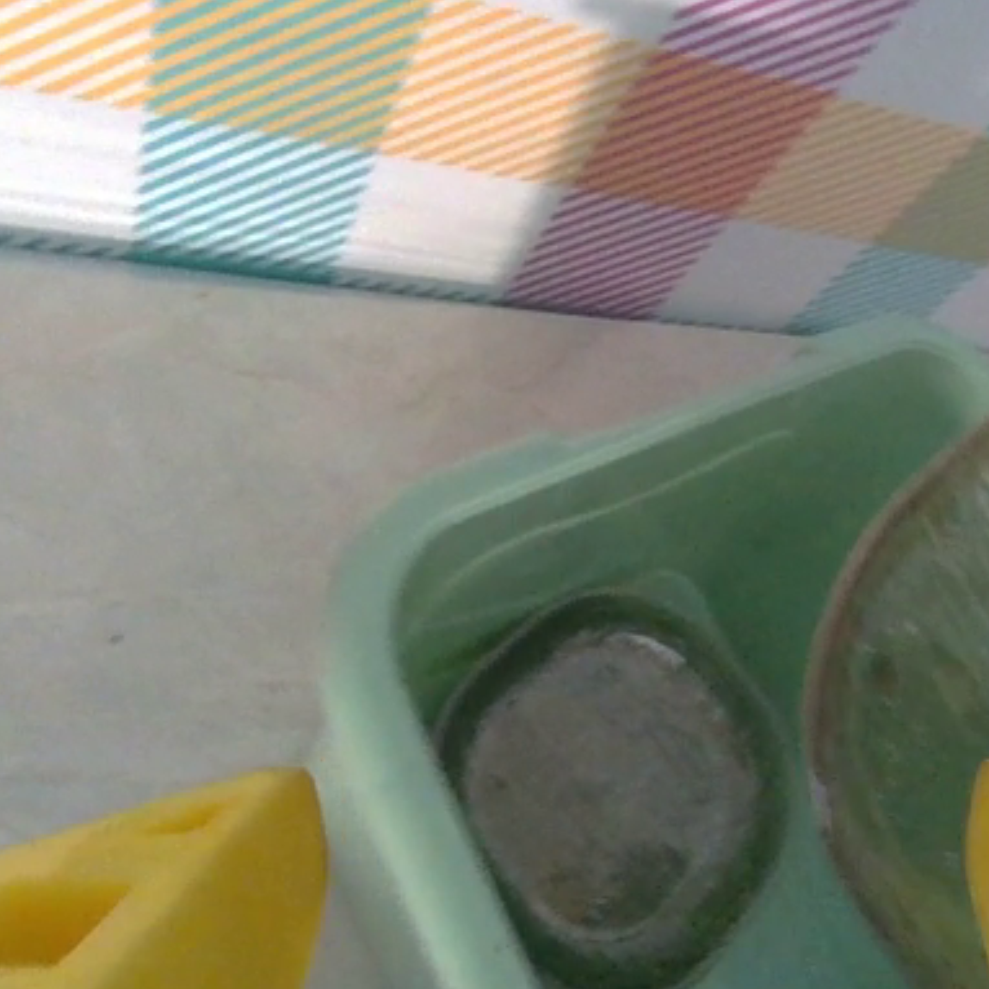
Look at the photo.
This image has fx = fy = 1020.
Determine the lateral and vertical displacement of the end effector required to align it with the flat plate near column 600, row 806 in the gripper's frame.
Left by 1.4 cm, down by 23.8 cm
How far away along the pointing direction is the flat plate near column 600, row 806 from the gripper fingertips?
Approx. 23.0 cm
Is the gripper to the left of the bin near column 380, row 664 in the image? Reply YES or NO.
NO
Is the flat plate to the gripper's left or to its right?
Left
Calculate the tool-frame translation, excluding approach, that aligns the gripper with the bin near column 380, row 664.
Left by 5.5 cm, down by 6.7 cm
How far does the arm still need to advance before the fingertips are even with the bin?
Approx. 10.5 cm
